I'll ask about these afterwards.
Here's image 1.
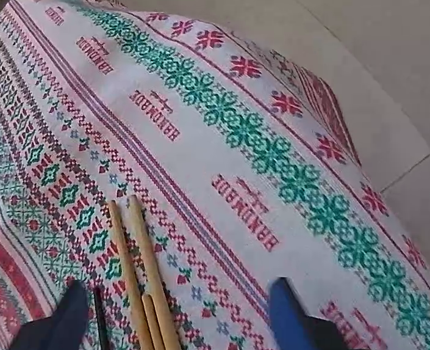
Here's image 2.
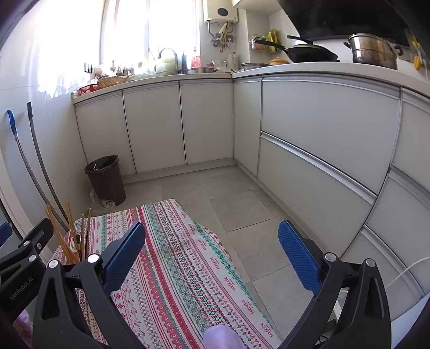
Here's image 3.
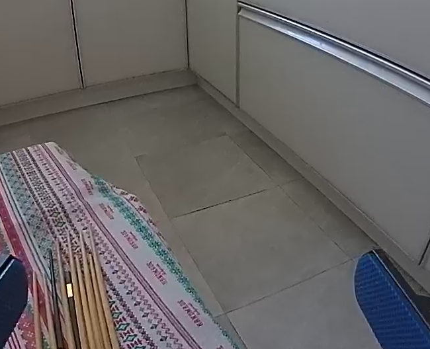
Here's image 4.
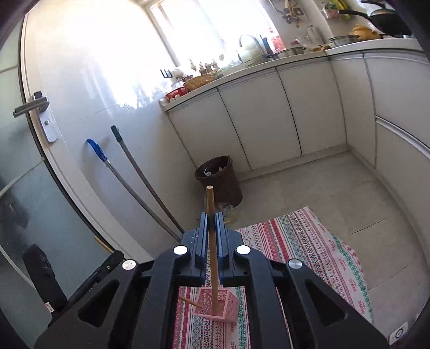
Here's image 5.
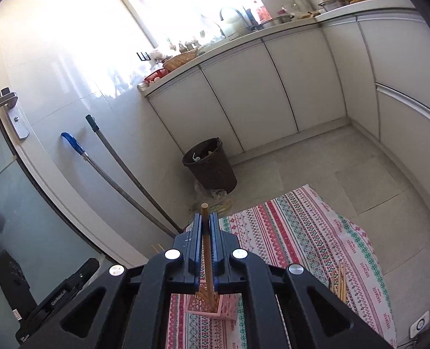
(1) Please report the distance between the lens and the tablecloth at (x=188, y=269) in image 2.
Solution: 359 millimeters
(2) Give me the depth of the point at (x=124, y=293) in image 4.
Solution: 47 millimeters
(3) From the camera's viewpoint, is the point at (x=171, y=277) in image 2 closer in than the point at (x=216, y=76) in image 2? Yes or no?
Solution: yes
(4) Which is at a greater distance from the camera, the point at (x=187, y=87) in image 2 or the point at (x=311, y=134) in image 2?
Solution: the point at (x=187, y=87) in image 2
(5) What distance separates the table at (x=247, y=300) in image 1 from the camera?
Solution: 146 millimeters
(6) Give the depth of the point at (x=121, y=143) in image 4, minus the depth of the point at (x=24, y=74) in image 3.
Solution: -681 millimeters
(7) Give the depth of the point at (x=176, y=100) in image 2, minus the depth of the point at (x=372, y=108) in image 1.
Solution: 646 millimeters
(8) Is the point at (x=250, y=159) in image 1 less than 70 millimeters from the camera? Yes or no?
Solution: no
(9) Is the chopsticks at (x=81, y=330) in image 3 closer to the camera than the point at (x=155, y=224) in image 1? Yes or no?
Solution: no
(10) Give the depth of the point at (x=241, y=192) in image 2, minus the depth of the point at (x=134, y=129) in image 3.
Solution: -202 millimeters
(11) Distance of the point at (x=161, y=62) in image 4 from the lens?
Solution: 1193 millimeters
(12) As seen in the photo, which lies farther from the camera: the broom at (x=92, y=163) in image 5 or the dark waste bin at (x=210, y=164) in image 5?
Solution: the dark waste bin
